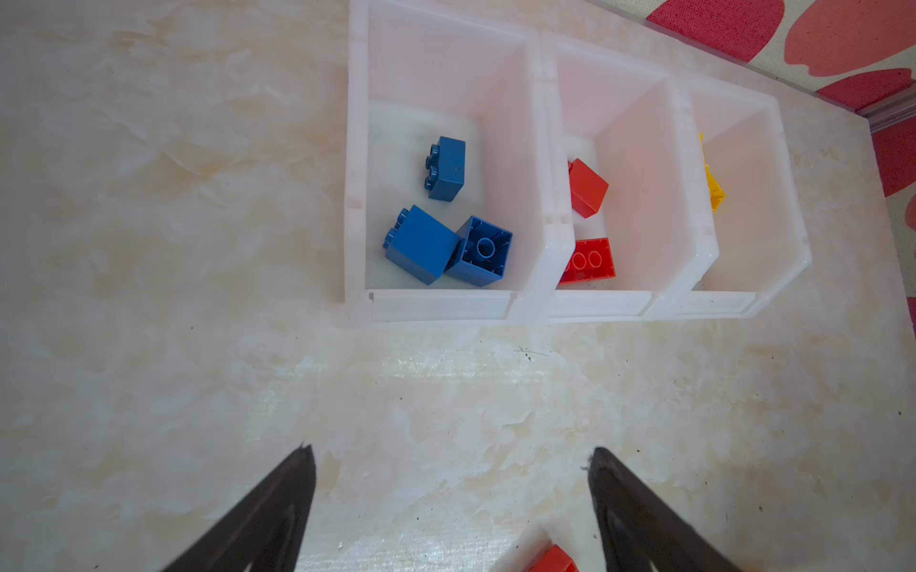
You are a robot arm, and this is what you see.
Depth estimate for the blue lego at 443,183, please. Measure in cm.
22.9 cm
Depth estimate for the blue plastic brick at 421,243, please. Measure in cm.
21.2 cm
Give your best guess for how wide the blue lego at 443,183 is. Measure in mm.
27 mm
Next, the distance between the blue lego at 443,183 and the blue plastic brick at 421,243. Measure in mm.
47 mm
